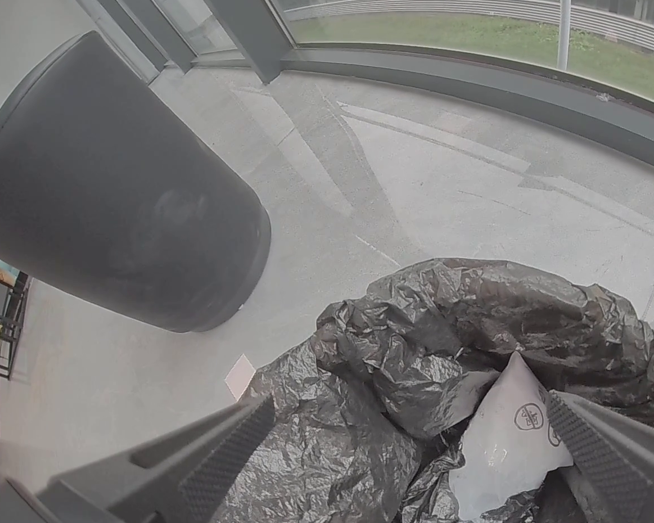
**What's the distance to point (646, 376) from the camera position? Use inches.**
about 3 in

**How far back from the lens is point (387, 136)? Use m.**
about 0.53 m

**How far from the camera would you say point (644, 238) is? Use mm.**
about 235 mm

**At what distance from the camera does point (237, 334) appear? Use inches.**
about 20 in

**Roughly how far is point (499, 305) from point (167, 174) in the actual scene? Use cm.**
about 40 cm

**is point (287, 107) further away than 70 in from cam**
no

